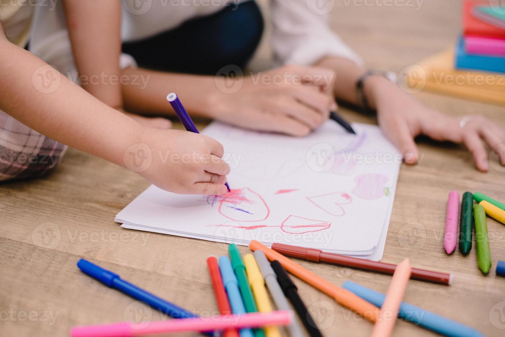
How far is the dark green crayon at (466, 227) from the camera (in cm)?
37.6
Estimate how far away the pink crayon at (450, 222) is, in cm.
38.0
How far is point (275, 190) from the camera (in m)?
0.418
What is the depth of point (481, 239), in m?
0.353
